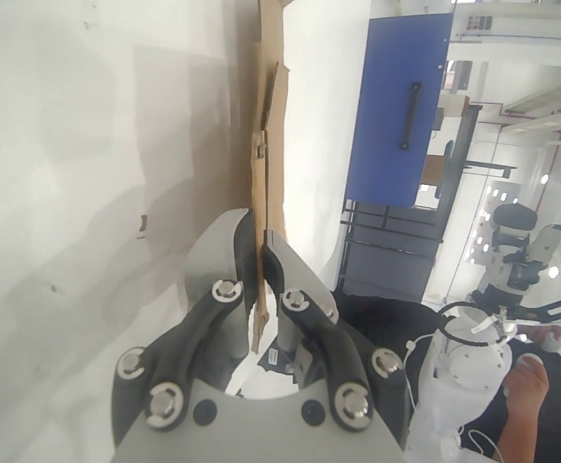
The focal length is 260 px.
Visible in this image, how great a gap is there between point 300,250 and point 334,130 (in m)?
0.20

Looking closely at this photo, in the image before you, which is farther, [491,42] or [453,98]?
[491,42]

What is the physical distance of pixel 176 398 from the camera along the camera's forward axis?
58mm

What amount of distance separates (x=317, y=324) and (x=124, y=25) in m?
0.13

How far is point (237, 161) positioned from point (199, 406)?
5.96 inches

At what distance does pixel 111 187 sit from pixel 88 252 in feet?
0.09

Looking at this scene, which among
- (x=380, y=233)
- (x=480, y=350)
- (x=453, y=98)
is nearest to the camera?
(x=480, y=350)

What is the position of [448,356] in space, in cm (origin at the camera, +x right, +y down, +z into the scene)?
(26.8, 20.1, 41.0)

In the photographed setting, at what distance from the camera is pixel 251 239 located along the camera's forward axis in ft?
0.40

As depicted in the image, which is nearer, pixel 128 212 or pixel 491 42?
pixel 128 212

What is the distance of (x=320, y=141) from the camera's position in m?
0.35

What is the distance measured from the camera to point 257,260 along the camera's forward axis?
12.7cm

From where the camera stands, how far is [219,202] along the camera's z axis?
169 mm

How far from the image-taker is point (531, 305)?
33.7 centimetres

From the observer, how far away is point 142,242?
11.9 centimetres

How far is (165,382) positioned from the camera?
0.06 meters

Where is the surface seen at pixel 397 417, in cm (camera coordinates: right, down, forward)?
(3.0, 4.8, 6.4)
